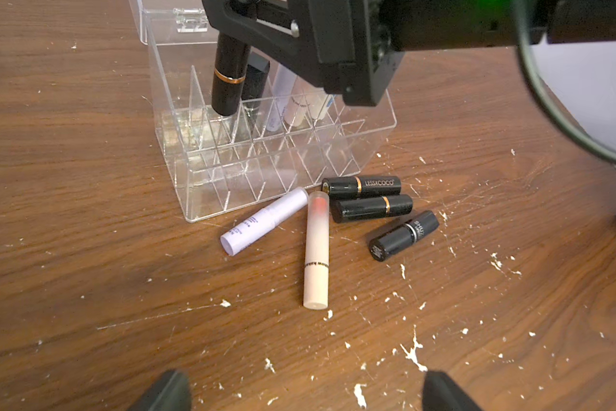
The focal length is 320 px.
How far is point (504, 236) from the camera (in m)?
0.367
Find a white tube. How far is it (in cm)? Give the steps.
Position in the image: (270, 217)
Edges: (224, 248), (306, 193)
Span in pixels = √((306 − 224)² + (248 − 193)²) = 99 px
Real span ≈ 8.2 cm
Distance = focal length × real span ÷ span in pixels = 320 × 8.2 ÷ 99 = 26.5 cm
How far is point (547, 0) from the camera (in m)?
0.105
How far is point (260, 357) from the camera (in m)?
0.225
